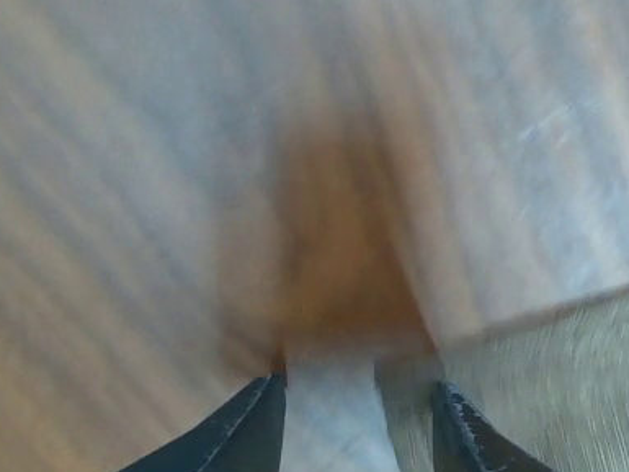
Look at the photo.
Query: Need depth of the surface at <307, 317> from the camera. I need it in m. Tell me briefly.
Result: Roughly 0.149 m from the viewpoint.
Query: How far off is the surface at <548, 177> from whoever took this picture? I need it in m. Tell me briefly.
Result: 0.134 m, roughly.
Query: what depth is the surface at <340, 31> at
I need it in m. Tell me briefly.
Result: 0.132 m or so.
